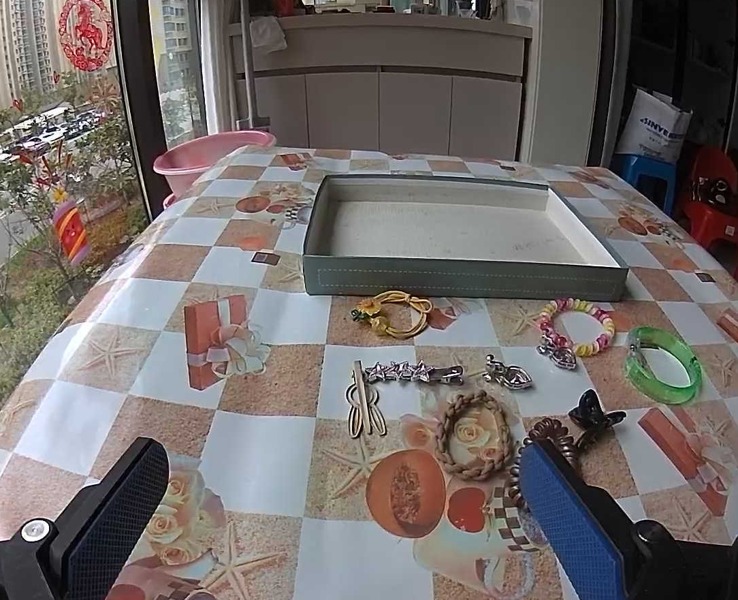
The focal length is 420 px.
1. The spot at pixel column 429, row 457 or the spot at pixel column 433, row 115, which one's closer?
The spot at pixel column 429, row 457
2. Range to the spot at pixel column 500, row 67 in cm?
Around 142.5 cm
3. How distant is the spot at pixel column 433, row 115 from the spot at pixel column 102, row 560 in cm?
Around 173.1 cm
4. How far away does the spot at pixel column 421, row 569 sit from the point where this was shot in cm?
Around 16.5 cm
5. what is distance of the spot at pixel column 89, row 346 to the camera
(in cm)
Around 26.6 cm
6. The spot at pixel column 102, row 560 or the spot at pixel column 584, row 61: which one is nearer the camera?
The spot at pixel column 102, row 560
